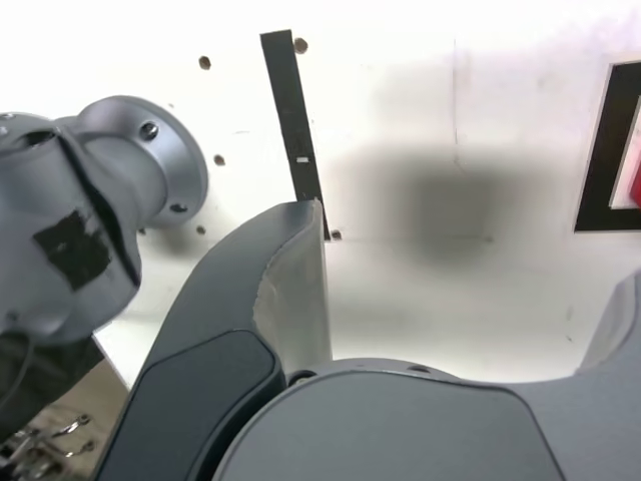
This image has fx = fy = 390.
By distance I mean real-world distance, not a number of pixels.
Distance (pixel (x=620, y=182), pixel (x=541, y=291)): 95mm
camera depth of pixel (x=620, y=182): 239mm
deeper of pixel (x=397, y=124) and pixel (x=163, y=394): Pixel (x=397, y=124)
3D distance between pixel (x=163, y=394) and pixel (x=155, y=169): 239mm
